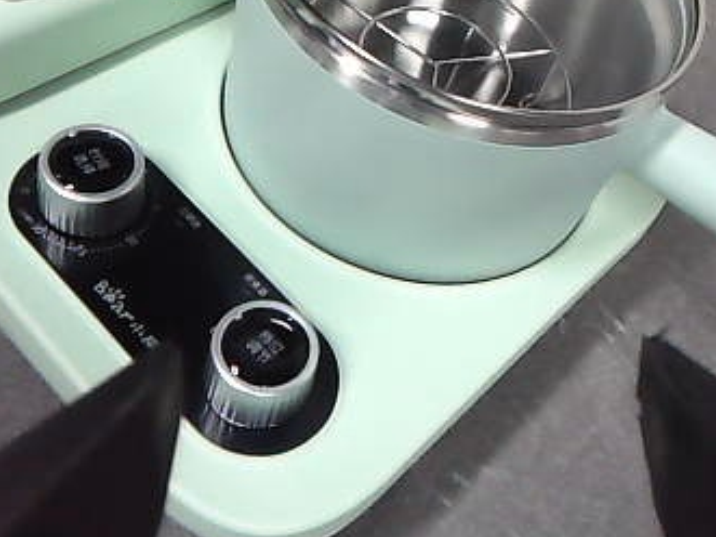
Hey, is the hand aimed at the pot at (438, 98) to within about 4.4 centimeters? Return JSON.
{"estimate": true}
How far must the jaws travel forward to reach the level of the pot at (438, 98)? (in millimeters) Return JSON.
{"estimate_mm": 160}
